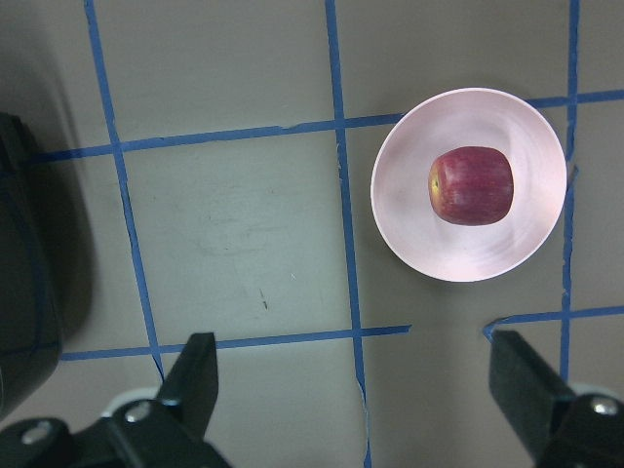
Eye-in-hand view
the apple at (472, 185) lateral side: right
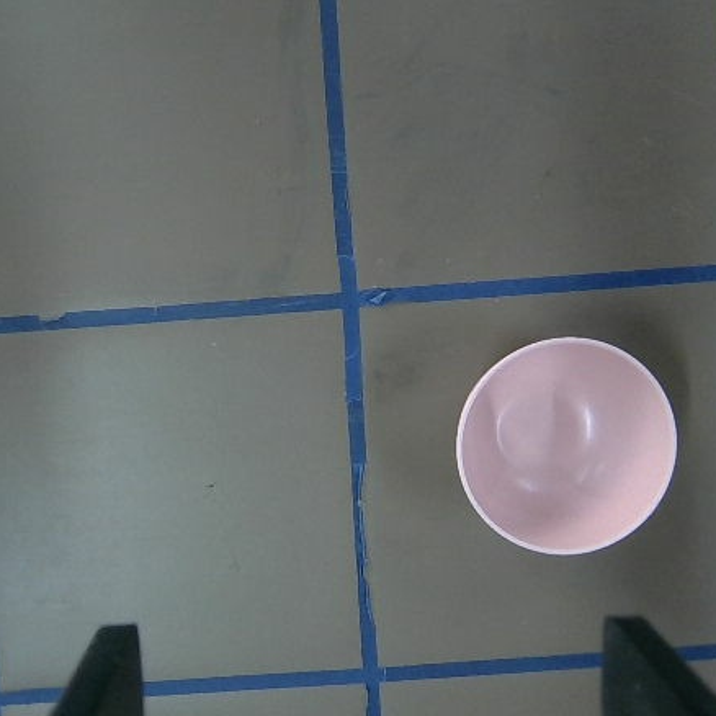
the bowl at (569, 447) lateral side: right
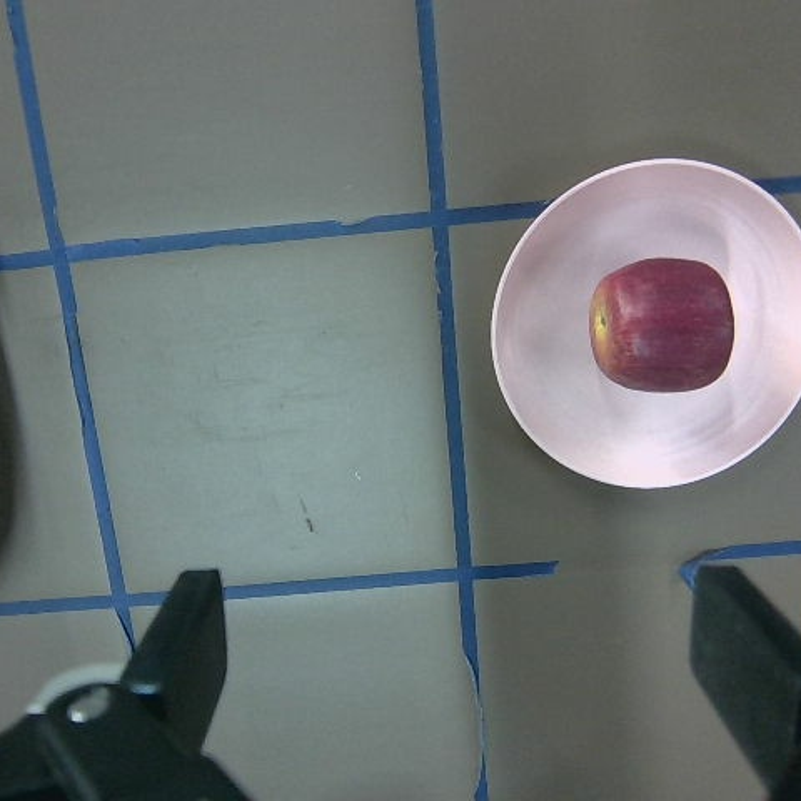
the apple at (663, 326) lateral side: right
